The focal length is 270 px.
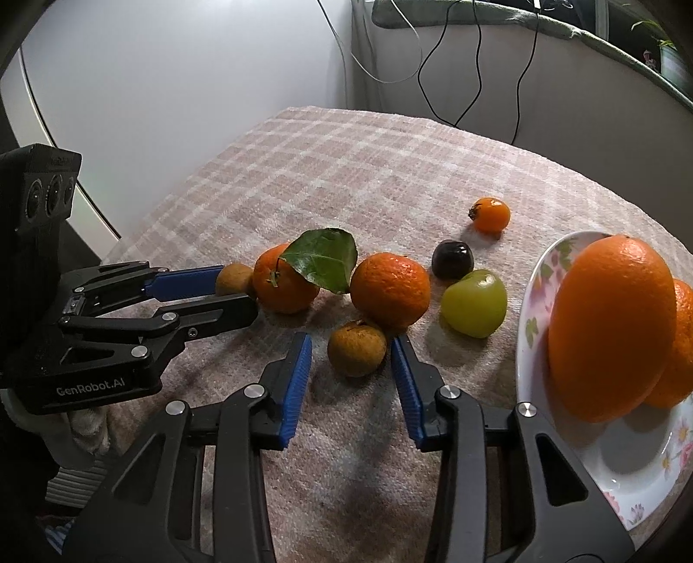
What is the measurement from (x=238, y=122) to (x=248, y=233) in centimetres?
27.7

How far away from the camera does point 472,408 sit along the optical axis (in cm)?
6.8

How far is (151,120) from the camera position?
0.771ft

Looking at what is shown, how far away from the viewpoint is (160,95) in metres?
0.227

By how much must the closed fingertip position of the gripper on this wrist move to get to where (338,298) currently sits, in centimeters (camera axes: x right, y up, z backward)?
(-0.7, 2.2, -2.3)

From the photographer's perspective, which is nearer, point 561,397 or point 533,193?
point 561,397

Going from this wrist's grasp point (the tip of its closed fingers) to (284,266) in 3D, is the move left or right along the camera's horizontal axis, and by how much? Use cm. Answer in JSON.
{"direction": "left", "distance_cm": 3.2}

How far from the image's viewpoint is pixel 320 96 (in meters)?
0.467

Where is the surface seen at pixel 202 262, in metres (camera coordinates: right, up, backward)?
(-0.116, 0.009, -0.190)

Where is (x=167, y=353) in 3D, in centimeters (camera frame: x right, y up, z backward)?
(-7.5, -3.3, -8.9)

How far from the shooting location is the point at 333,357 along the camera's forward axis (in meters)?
0.114

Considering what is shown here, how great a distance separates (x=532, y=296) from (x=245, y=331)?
0.154 metres

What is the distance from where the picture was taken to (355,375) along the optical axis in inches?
4.52

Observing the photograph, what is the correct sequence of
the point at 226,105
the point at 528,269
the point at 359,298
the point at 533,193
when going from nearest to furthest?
the point at 359,298, the point at 528,269, the point at 533,193, the point at 226,105

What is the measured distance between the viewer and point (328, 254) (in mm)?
130

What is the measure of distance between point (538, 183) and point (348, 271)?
0.675ft

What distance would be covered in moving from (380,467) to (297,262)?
0.102m

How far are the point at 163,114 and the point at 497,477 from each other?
0.471 meters

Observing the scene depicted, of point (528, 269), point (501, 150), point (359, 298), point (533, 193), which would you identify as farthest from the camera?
point (501, 150)

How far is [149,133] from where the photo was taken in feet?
0.797

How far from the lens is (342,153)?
0.255 m

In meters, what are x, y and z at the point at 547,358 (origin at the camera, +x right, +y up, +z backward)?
(0.090, -0.038, -0.091)

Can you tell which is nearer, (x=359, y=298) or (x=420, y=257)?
(x=359, y=298)

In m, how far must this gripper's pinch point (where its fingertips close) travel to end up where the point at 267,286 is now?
0.052

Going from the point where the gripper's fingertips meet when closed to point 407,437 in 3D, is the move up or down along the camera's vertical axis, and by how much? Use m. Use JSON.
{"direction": "down", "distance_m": 0.038}

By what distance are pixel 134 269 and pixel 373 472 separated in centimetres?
18.9

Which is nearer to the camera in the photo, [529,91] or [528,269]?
[528,269]
